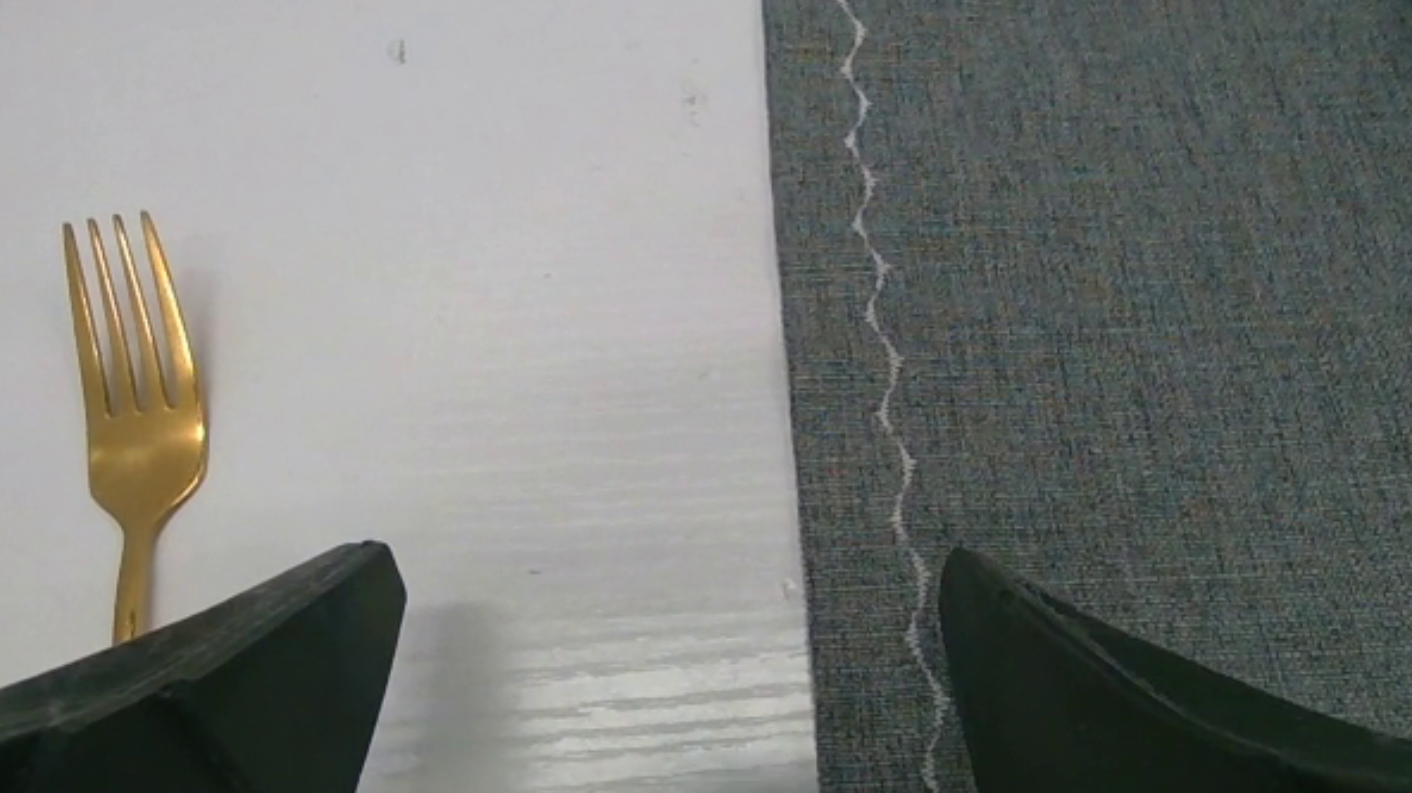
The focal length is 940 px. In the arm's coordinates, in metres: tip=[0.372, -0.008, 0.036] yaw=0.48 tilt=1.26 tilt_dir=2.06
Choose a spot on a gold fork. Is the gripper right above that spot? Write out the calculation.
Gold fork: pixel (146, 415)
Spot straight below the gripper: (675, 603)
Error right in the picture ≈ -0.109 m
Error up in the picture ≈ 0.038 m
Picture right, in the arm's axes = (cos(yaw), sin(yaw)) = (cos(0.48), sin(0.48)) = (0.887, 0.462)
Picture up, in the arm's axes = (-sin(yaw), cos(yaw)) = (-0.462, 0.887)
Move = error right × picture right + error up × picture up = -0.109 × (0.887, 0.462) + 0.038 × (-0.462, 0.887) = (-0.114, -0.017) m
New position = tip + move = (0.372, -0.008) + (-0.114, -0.017) = (0.258, -0.025) m
Length of the move = √((-0.114)² + (-0.017)²) = 0.115 m
Lined up (within 0.02 m)? 0.115 ≥ 0.02, so no
